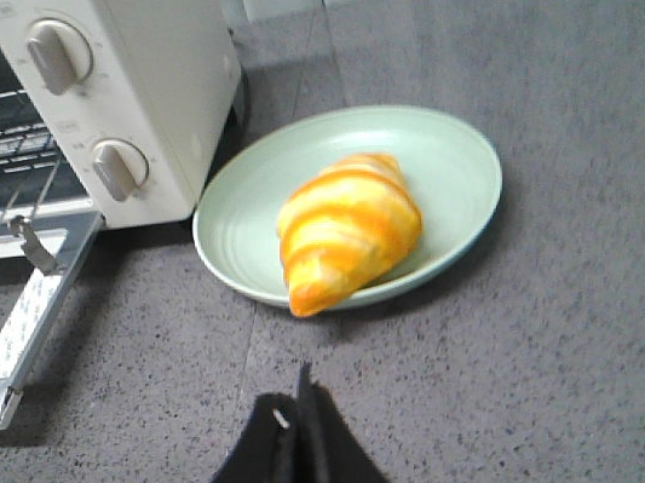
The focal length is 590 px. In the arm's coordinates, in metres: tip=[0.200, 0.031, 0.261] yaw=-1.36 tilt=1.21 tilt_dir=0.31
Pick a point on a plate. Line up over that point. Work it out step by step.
Plate: pixel (240, 229)
Where the gripper would land: below the picture
Offset right in the picture ≈ -0.074 m
Offset up in the picture ≈ 0.261 m
Picture right, in the arm's axes = (cos(yaw), sin(yaw)) = (cos(-1.36), sin(-1.36)) = (0.209, -0.978)
Picture up, in the arm's axes = (-sin(yaw), cos(yaw)) = (0.978, 0.209)
Move = offset right × picture right + offset up × picture up = -0.074 × (0.209, -0.978) + 0.261 × (0.978, 0.209) = (0.240, 0.127) m
New position = tip + move = (0.200, 0.031) + (0.240, 0.127) = (0.440, 0.158) m
Distance to move = √(0.240² + 0.127²) = 0.272 m
Lined up before the move (within 0.02 m)? 0.272 ≥ 0.02, so no
